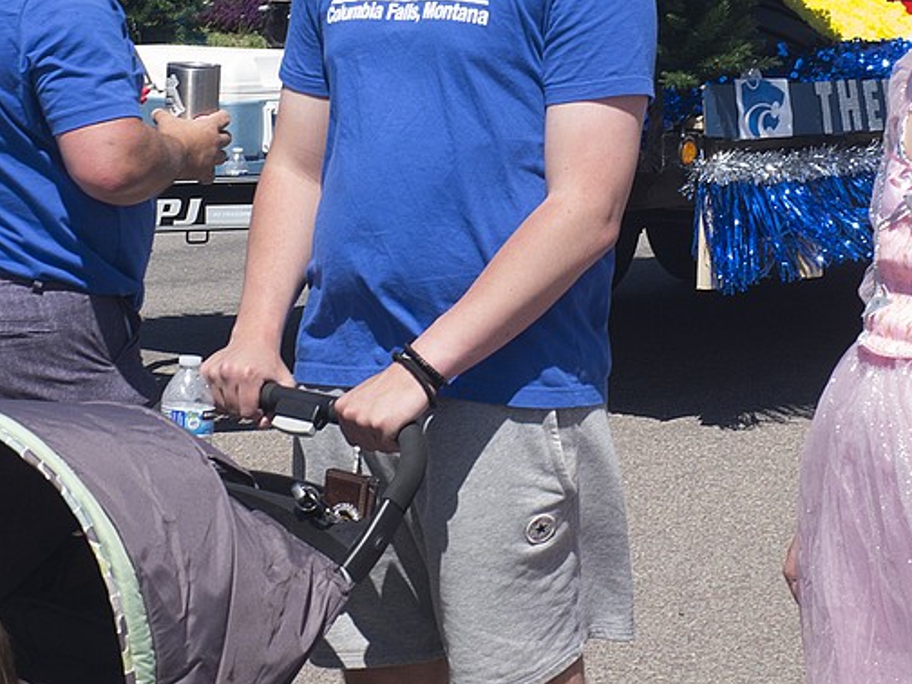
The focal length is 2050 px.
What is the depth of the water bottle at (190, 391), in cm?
407.8
